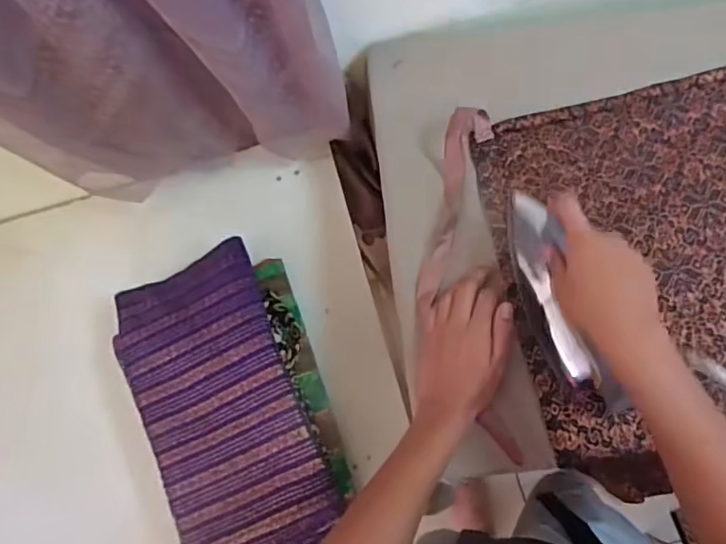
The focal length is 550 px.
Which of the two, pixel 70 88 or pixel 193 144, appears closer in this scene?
pixel 70 88

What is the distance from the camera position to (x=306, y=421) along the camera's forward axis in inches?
23.47

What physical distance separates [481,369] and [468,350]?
0.02 m

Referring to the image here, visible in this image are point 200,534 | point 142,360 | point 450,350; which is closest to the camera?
point 450,350

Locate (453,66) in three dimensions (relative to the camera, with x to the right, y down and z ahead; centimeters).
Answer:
(10.8, -23.5, 63.4)

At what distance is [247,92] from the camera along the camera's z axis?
605mm

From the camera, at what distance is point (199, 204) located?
76.7cm

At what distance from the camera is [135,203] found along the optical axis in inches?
29.55

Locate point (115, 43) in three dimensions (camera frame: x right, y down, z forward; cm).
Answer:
(-19.9, -18.7, 50.0)

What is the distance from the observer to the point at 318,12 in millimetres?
518

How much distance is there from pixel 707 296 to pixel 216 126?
1.838 ft

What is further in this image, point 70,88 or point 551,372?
point 70,88

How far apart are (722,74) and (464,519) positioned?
970mm

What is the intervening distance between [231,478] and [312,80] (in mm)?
425

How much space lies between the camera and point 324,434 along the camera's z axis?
0.63 m

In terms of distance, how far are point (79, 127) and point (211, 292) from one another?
20.8 cm

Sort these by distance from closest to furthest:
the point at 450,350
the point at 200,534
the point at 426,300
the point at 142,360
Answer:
the point at 450,350 → the point at 426,300 → the point at 200,534 → the point at 142,360

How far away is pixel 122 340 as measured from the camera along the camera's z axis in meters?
0.68

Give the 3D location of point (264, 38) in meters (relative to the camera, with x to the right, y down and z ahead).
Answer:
(-0.089, -0.218, 0.549)

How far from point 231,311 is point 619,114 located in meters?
0.47

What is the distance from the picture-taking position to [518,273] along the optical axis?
1.758ft

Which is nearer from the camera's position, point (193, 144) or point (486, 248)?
point (486, 248)

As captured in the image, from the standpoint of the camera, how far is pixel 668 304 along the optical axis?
0.50m
